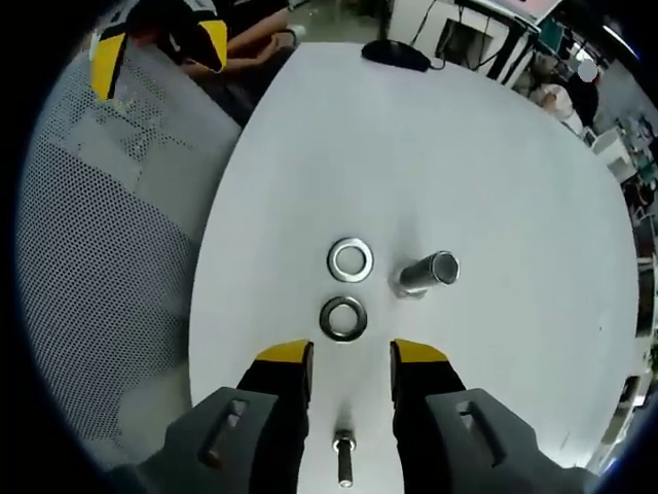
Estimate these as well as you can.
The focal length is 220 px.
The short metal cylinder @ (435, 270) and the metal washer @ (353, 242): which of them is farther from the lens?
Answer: the metal washer
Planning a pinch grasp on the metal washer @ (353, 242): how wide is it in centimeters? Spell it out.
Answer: four centimetres
